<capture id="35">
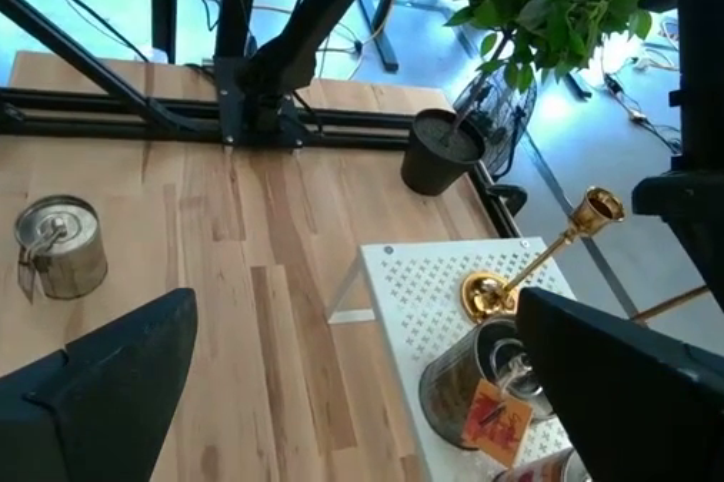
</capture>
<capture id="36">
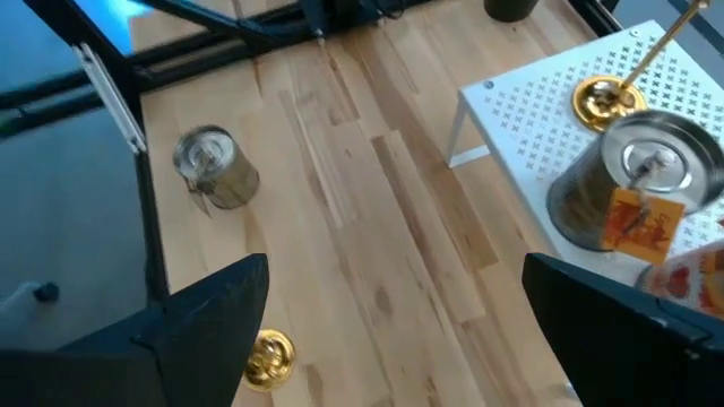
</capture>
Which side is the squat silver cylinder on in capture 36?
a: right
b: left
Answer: b
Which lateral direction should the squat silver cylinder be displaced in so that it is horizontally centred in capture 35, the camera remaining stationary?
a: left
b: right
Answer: b
